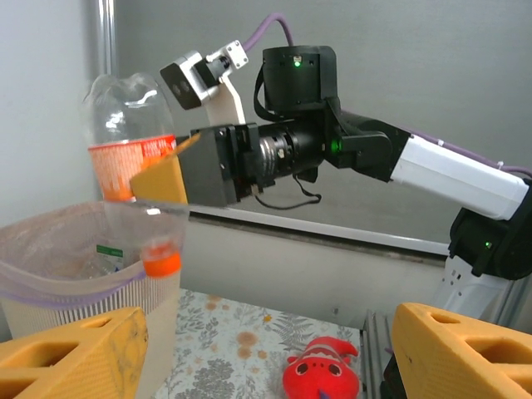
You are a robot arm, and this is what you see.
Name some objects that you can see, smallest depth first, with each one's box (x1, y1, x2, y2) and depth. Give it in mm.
- red plush toy: [283, 337, 359, 399], 558 mm
- clear plastic bag: [0, 202, 189, 304], 577 mm
- white trash bin: [0, 202, 189, 399], 613 mm

